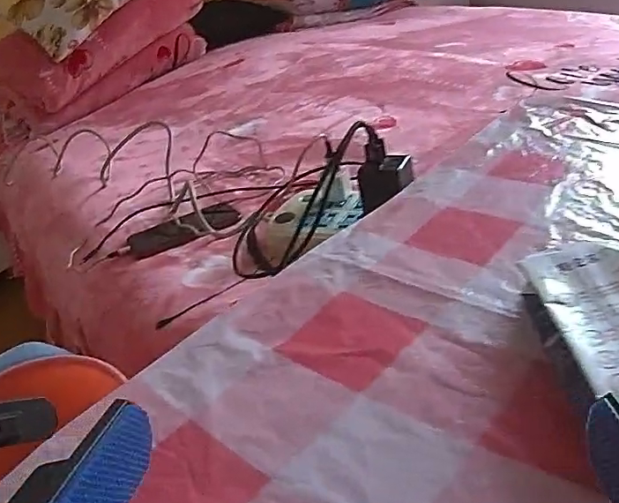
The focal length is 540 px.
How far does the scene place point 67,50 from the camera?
1.368 meters

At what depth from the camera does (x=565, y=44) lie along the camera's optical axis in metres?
1.113

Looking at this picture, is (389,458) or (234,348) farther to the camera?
(234,348)

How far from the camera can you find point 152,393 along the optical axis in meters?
0.255

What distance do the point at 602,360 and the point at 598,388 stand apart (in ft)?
0.054

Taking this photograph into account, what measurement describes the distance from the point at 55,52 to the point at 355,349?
4.849ft

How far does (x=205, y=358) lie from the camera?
10.64 inches

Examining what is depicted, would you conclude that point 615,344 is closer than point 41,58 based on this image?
Yes

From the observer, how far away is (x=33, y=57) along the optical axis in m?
1.407

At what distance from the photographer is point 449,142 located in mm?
716

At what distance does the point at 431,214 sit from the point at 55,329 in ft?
2.499

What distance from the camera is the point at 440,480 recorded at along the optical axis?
0.183m

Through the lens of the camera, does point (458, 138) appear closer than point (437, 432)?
No

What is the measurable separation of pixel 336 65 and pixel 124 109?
1.963ft

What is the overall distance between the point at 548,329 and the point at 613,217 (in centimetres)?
12.2

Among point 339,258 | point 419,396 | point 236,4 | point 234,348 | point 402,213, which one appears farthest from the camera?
point 236,4

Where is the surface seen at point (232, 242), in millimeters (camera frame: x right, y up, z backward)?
(-85, 10, -592)

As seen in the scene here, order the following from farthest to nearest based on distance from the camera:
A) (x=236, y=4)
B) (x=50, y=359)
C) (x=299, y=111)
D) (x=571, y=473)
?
(x=236, y=4) > (x=299, y=111) > (x=50, y=359) > (x=571, y=473)

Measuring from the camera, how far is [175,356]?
0.275 m

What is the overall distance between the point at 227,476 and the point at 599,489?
142mm

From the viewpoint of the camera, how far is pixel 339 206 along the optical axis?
0.551 meters

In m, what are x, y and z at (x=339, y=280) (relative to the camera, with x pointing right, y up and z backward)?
(0.017, -0.016, -0.307)

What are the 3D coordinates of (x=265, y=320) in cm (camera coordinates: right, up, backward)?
(-2.4, -3.7, -28.9)
